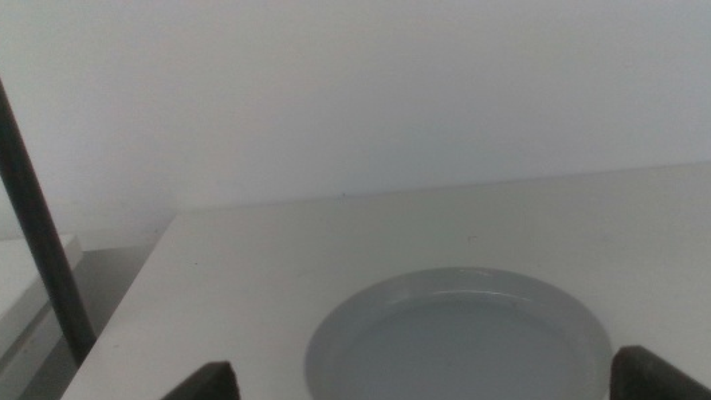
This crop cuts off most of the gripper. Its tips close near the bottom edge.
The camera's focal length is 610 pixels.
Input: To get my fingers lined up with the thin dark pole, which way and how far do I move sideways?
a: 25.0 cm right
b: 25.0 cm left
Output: b
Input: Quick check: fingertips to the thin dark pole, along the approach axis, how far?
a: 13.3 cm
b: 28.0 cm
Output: b
